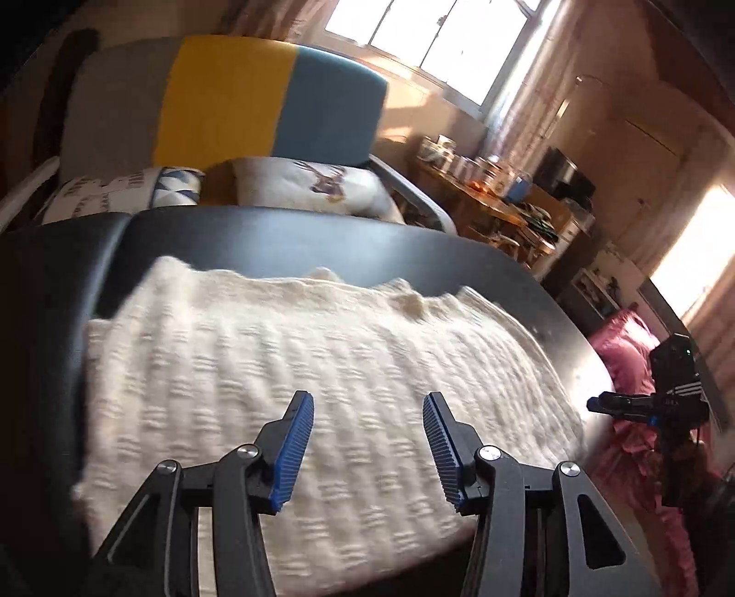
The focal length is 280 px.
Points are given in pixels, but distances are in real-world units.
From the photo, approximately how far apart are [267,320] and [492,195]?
157.7 cm

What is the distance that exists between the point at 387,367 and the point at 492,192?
1521mm

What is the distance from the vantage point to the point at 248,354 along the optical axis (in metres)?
0.196

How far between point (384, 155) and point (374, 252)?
108.7cm

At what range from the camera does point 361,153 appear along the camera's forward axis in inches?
35.35

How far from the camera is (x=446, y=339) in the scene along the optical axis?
0.942 ft

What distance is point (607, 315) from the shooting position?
6.284 feet

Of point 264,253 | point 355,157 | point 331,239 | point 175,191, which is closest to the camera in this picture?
point 264,253

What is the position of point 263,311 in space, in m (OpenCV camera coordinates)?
(-0.090, -0.010, 0.234)

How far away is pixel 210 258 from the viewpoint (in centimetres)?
28.2

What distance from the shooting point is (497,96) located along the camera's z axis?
1170mm

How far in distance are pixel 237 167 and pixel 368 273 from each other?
628 millimetres

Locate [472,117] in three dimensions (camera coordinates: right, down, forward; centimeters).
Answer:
(60.7, -118.6, 123.5)

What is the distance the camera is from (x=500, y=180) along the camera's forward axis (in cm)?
131.7

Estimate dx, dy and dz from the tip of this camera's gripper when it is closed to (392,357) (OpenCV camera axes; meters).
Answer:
(0.023, -0.004, 0.119)

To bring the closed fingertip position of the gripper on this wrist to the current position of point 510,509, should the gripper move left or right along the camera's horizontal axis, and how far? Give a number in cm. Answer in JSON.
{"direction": "right", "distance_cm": 3.6}

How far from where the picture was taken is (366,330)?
0.261m

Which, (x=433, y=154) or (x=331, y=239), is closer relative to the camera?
(x=331, y=239)

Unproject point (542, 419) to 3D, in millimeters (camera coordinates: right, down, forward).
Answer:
(193, 107, 255)

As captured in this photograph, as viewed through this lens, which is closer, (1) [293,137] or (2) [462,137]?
(1) [293,137]

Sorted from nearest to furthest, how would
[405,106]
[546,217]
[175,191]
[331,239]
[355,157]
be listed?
[331,239] → [175,191] → [355,157] → [405,106] → [546,217]

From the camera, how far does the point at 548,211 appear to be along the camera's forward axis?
1.717 meters

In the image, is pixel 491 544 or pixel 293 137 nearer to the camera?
pixel 491 544

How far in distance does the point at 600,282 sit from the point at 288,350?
112.60 inches

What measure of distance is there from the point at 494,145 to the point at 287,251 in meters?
1.570

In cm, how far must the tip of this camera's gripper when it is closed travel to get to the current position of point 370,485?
7.9

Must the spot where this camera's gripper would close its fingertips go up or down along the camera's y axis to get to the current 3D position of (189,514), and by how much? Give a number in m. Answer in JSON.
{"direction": "down", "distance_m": 0.024}
